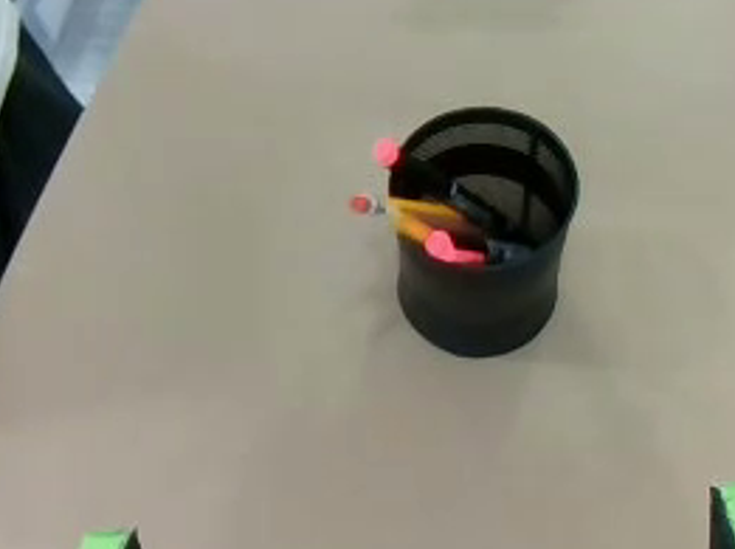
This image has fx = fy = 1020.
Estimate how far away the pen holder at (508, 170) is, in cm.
49.8
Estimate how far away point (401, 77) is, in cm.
58.9
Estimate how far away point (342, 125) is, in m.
0.57
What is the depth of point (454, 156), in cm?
47.5
